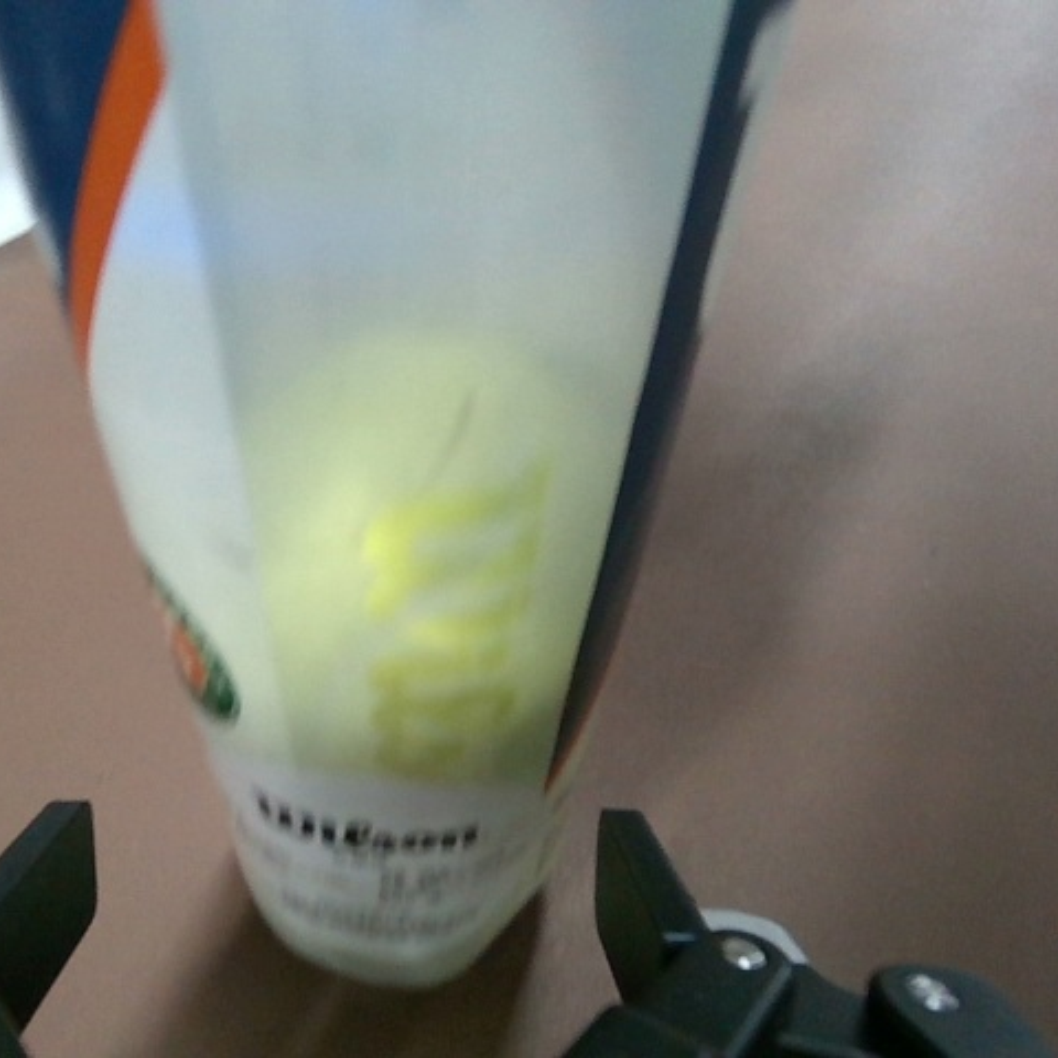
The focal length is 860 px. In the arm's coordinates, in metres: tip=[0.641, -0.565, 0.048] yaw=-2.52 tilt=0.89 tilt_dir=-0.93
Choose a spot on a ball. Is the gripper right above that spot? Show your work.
Ball: pixel (430, 565)
Going straight down, the gripper lands at: (347, 861)
Gap right in the image ≈ 0.017 m
Gap up in the image ≈ -0.009 m (measured in the arm's xy plane; from this camera angle, the point appears above the landing spot)
Image right, in the arm's axes = (cos(yaw), sin(yaw)) = (cos(-2.52), sin(-2.52)) = (-0.813, -0.582)
Image up, in the arm's axes = (-sin(yaw), cos(yaw)) = (0.582, -0.813)
Move = gap right × image right + gap up × image up = 0.017 × (-0.813, -0.582) + (-0.009) × (0.582, -0.813) = (-0.019, -0.003) m
Target = tip + move = (0.641, -0.565) + (-0.019, -0.003) = (0.622, -0.568) m
Distance to move = √((-0.019)² + (-0.003)²) = 0.019 m
Lined up (within 0.02 m)? 0.019 < 0.02, so yes
